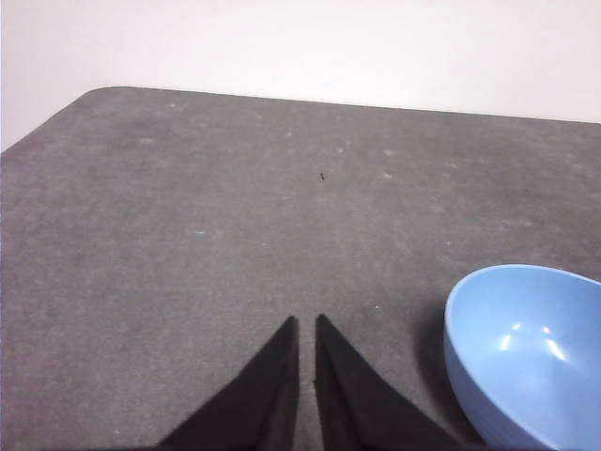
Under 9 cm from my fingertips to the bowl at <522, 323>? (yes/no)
no

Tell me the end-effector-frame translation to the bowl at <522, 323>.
13.5 cm to the right, 8.3 cm down and 12.8 cm forward

